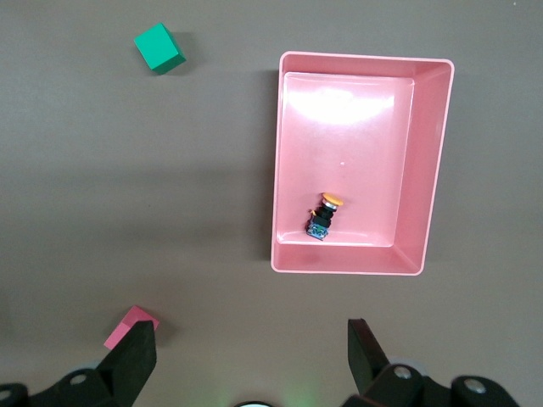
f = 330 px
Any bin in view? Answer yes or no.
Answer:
Yes.
